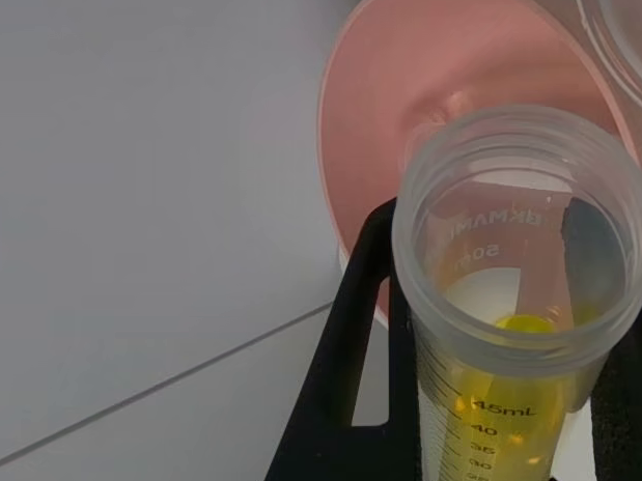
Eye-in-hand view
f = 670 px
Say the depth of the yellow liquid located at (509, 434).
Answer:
101 millimeters
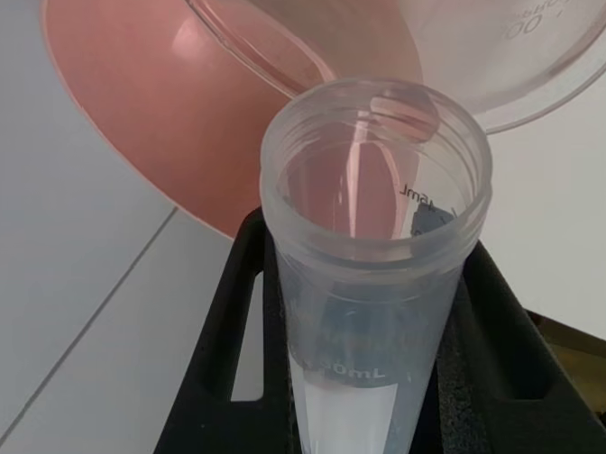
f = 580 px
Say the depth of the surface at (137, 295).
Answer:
432 millimeters
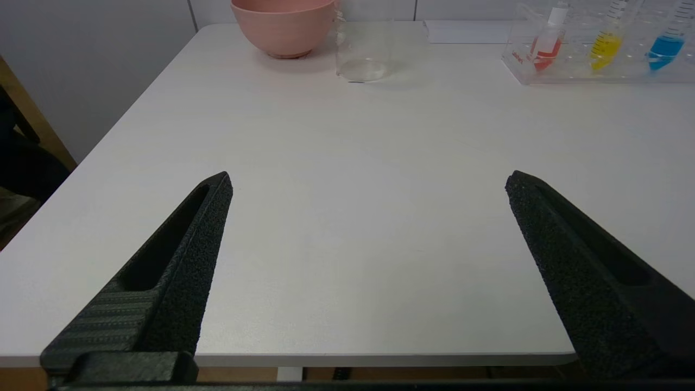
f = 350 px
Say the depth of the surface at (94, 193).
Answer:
316 millimeters
